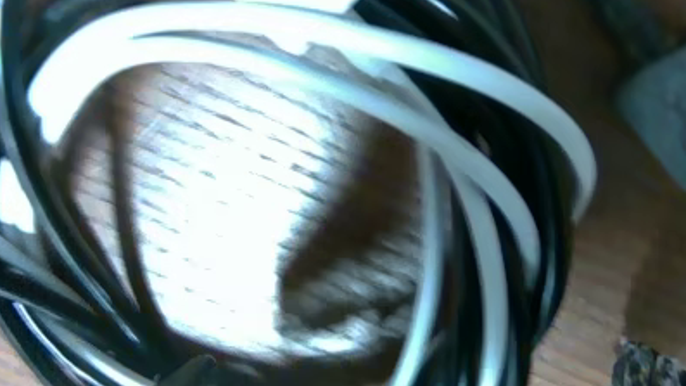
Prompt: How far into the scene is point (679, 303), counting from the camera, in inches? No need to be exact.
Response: Approximately 4 in

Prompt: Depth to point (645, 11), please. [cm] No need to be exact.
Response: Approximately 8 cm

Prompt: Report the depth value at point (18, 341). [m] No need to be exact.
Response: Approximately 0.12 m

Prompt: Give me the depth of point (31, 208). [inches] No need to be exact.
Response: Approximately 4 in

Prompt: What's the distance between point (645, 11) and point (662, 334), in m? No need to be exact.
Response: Approximately 0.06 m

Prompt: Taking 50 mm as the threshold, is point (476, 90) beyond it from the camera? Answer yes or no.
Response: Yes

